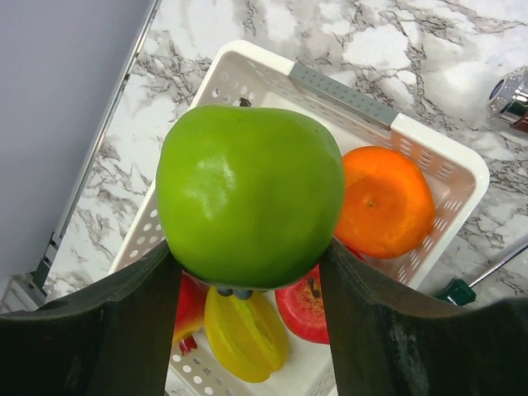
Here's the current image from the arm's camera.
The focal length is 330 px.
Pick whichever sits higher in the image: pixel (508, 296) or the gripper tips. the gripper tips
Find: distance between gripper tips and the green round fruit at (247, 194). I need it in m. 0.058
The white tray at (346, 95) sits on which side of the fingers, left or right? right
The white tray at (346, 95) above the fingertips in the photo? yes
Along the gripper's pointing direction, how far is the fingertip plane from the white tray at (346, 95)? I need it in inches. 4.2
